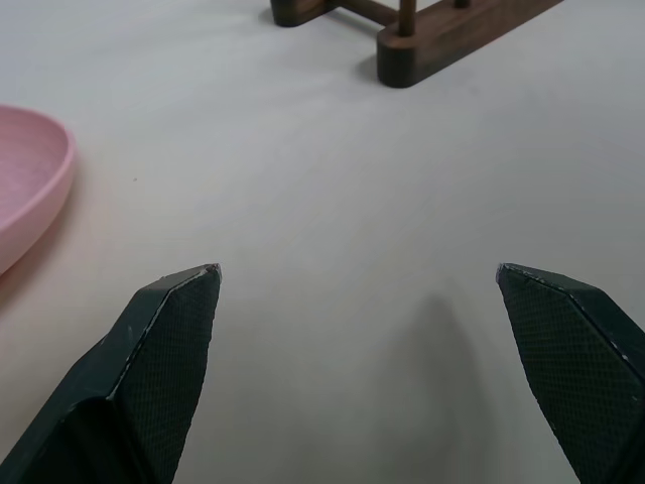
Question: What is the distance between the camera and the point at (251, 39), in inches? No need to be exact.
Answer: 9 inches

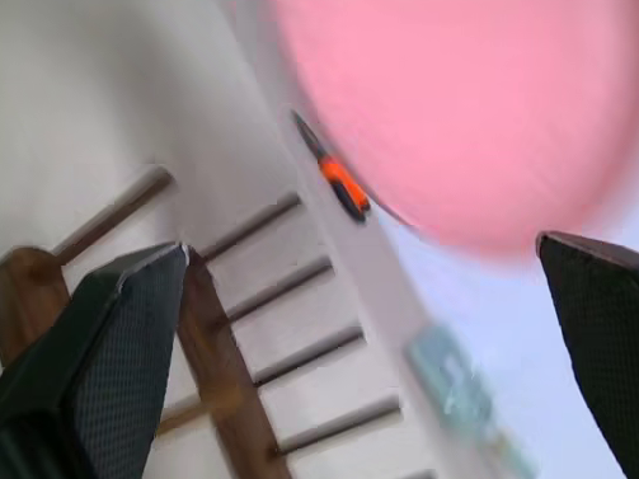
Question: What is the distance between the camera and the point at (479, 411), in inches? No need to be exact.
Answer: 23 inches

